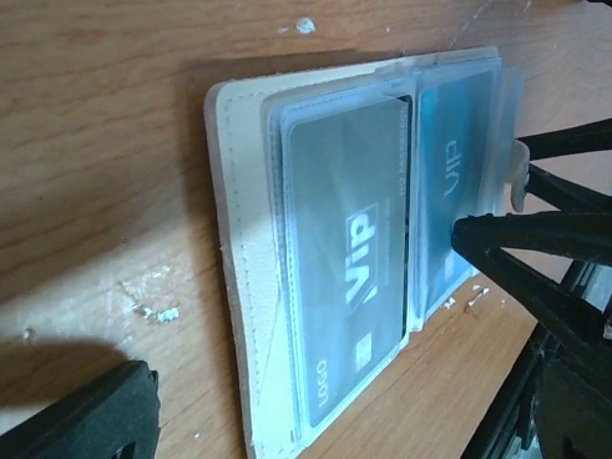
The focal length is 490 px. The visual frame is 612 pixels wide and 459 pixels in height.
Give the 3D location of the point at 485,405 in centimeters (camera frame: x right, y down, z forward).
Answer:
(11.9, 11.7, 31.8)

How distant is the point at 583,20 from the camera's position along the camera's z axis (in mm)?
324

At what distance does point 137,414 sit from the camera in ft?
0.300

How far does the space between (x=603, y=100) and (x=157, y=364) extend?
483 mm

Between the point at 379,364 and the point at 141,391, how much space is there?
90 mm

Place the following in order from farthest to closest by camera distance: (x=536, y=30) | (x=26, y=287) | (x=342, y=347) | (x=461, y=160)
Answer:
(x=536, y=30) → (x=461, y=160) → (x=342, y=347) → (x=26, y=287)

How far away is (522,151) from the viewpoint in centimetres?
21.0

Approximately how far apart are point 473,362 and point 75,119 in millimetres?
255

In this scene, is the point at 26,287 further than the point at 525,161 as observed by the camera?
No

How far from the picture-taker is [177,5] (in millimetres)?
89

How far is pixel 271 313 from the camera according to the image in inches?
4.52

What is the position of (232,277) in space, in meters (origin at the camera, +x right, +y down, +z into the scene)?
(-0.015, 0.010, 0.104)

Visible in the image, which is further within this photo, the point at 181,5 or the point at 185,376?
the point at 185,376

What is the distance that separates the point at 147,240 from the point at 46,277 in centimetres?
1.9

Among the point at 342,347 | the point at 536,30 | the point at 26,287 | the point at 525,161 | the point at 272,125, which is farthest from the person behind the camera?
the point at 536,30

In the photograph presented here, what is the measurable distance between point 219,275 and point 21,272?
4.1 centimetres

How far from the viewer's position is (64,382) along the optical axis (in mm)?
88

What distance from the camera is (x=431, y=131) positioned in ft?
0.511

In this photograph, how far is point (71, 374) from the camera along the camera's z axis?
0.291 ft

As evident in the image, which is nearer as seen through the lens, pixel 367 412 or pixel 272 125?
pixel 272 125

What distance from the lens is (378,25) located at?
137 millimetres

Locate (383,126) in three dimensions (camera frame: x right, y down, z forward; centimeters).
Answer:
(2.1, -2.8, 13.2)

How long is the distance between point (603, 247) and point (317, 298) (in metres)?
0.091
